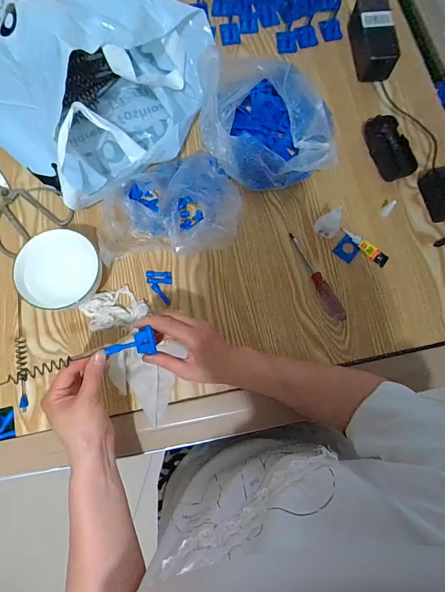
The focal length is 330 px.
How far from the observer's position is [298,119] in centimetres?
51.6

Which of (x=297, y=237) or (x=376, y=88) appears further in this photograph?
(x=376, y=88)

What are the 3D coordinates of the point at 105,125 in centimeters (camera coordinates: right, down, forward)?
(-15.5, -22.6, 44.0)

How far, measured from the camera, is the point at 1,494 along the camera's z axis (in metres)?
1.152

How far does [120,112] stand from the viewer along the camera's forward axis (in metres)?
0.564

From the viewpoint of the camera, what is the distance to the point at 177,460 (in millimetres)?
598

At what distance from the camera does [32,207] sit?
528 millimetres

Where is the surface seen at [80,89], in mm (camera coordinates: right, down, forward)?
(-241, -349, 563)

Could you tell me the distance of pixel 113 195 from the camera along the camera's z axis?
1.617 ft

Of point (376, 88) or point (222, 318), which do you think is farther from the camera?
point (376, 88)

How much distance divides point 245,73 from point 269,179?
0.159 m

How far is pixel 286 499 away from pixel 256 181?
1.347ft

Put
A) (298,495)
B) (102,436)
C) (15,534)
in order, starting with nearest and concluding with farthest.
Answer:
1. (298,495)
2. (102,436)
3. (15,534)

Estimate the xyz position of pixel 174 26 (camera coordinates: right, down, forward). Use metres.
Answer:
(-0.068, -0.384, 0.475)

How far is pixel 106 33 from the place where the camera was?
1.383ft

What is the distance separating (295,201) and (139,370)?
351mm

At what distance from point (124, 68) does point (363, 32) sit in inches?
16.12

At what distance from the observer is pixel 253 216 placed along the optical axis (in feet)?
1.712

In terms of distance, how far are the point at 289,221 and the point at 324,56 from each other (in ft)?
1.130

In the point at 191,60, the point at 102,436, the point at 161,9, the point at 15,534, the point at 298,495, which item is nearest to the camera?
the point at 298,495

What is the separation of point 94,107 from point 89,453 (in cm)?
53.6

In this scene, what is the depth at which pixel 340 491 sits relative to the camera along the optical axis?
0.937ft
